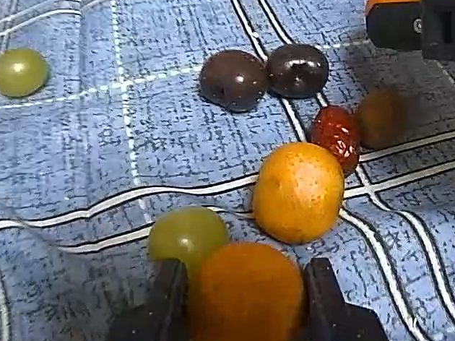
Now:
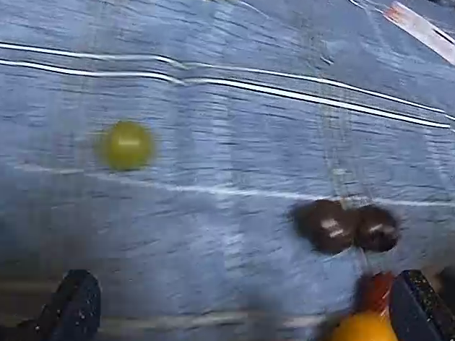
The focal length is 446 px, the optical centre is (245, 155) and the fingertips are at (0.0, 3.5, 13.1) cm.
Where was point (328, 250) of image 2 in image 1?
[241, 104]
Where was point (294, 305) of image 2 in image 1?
[211, 169]
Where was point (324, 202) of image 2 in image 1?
[219, 53]
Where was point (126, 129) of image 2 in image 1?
[11, 57]
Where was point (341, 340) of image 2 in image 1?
[262, 184]
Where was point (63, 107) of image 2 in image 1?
out of view
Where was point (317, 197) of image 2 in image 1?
[215, 55]
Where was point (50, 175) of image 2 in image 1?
out of view
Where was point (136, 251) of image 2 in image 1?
[31, 160]
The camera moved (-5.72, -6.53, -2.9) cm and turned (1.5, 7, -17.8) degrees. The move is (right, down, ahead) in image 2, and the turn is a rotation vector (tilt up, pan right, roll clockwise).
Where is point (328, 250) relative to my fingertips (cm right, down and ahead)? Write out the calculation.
Match in image 1: (241, 104)
Lens distortion: small
Corrected for the turn = (241, 104) rotated by (-1.5, -7, 17.8) degrees = (201, 108)
Shift in y = 108 - 250 = -142 px
Pixels from centre = 108 - 155 = -47 px
Depth = (focal length * move down - pixels from centre * move ahead) / shift = (446 * (-6.53) - (-47) * (-2.9)) / (-142) = (-2912.38 - 136.3) / (-142) = -3048.68 / (-142) = 21.5 cm
Right of the camera ≈ 4.1 cm
Down from the camera ≈ 4.7 cm
Offset = (right, down, depth) - fingertips = (4.1, 4.7, 21.5) - (0.0, 3.5, 13.1) = (4.1, 1.2, 8.4) cm
Would closing now pinch that exact spot? no
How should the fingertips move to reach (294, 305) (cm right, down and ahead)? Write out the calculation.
Match in image 1: (211, 169)
Lens distortion: small
Corrected for the turn = (211, 169) rotated by (-1.5, -7, 17.8) degrees = (152, 161)
Shift in y = 161 - 305 = -144 px
Pixels from centre = 161 - 155 = 6 px
Depth = (focal length * move down - pixels from centre * move ahead) / shift = (446 * (-6.53) - 6 * (-2.9)) / (-144) = (-2912.38 - (-17.4)) / (-144) = -2894.98 / (-144) = 20.1 cm
Right of the camera ≈ 2.3 cm
Down from the camera ≈ 7.1 cm
Offset = (right, down, depth) - fingertips = (2.3, 7.1, 20.1) - (0.0, 3.5, 13.1) = (2.3, 3.6, 7.0) cm
Would closing now pinch that exact spot? no
